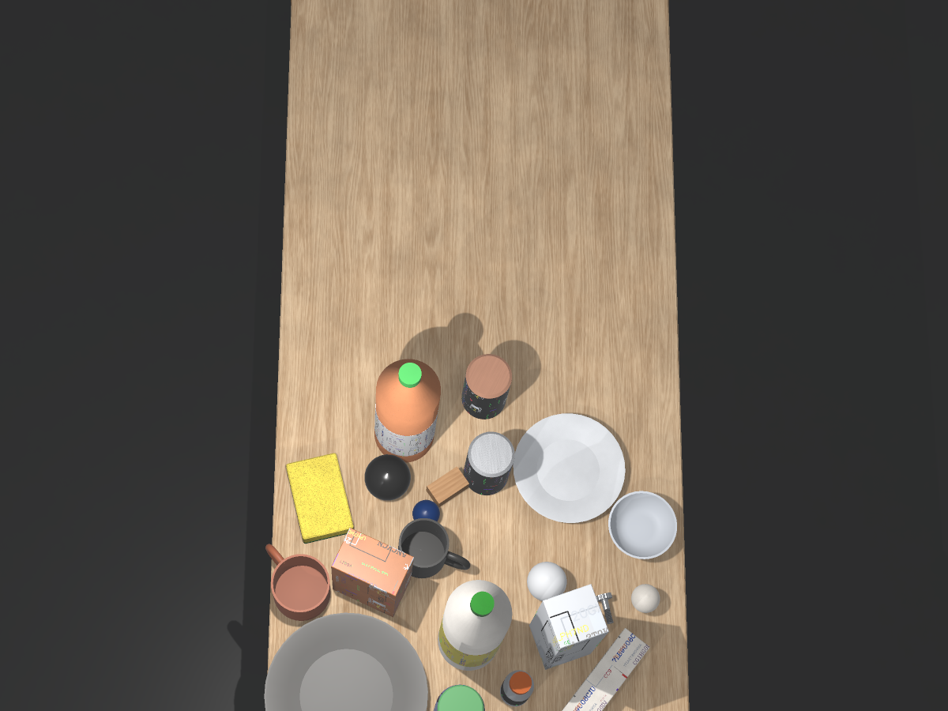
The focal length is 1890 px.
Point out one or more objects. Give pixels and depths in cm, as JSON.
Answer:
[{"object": "ball", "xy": [645, 598], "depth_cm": 268.7}, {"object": "bolt", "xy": [606, 606], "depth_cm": 270.4}]

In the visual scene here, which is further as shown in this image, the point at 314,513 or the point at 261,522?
the point at 261,522

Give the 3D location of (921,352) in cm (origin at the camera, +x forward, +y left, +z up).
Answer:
(382.4, -90.4, 0.6)

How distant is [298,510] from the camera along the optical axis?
2700 millimetres

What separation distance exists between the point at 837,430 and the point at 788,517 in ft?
0.678

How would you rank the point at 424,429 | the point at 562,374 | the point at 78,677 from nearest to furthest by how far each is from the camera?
1. the point at 424,429
2. the point at 562,374
3. the point at 78,677

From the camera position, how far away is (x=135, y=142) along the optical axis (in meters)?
3.856

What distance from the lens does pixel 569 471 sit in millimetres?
2773

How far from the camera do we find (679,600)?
2.731 m

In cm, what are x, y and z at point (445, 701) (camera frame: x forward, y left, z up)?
(252.7, 3.9, -46.2)

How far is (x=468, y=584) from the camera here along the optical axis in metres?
2.475

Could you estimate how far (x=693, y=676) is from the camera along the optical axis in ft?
11.825

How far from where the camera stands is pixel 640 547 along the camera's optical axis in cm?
274.5

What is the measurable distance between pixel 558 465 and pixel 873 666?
3.792 ft

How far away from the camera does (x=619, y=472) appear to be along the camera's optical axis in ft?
9.069

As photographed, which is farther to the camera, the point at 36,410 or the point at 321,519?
the point at 36,410

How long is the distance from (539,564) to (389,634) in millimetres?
236

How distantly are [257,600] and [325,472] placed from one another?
0.949 meters
